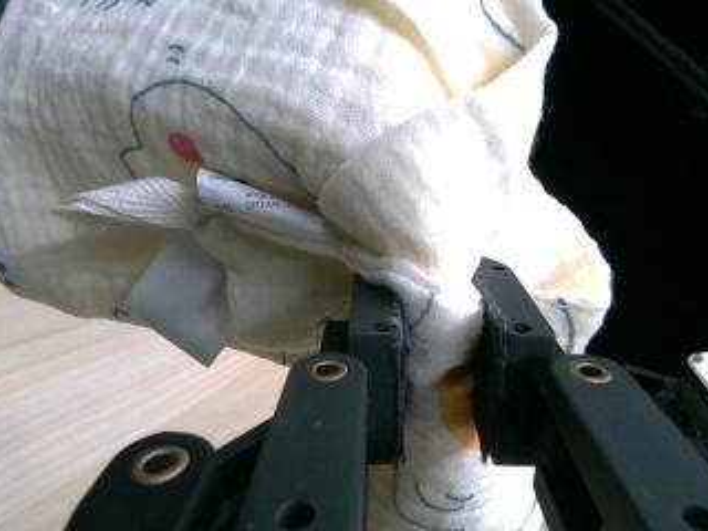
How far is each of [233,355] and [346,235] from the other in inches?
10.77

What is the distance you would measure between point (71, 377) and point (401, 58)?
0.272 meters

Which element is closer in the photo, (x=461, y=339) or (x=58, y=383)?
(x=461, y=339)

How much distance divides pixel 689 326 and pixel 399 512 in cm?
118.1

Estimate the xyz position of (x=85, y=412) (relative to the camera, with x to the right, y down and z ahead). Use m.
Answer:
(-0.145, 0.080, 0.270)

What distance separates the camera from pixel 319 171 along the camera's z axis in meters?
0.088

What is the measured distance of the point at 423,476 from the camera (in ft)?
0.291

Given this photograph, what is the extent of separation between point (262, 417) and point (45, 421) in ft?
0.393

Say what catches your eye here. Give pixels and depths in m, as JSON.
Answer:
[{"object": "white sewn-in care label", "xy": [255, 204], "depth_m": 0.092}]

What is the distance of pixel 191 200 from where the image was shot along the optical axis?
0.105 meters

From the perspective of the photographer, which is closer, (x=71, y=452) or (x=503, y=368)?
(x=503, y=368)

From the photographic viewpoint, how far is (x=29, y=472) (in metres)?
0.240

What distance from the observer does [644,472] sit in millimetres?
50

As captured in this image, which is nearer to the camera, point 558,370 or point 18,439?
point 558,370

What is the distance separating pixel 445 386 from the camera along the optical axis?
88 millimetres

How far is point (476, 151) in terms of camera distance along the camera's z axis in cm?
8.6

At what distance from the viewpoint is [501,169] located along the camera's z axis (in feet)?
0.293

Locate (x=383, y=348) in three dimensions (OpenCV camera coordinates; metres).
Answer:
(0.005, 0.013, 0.077)
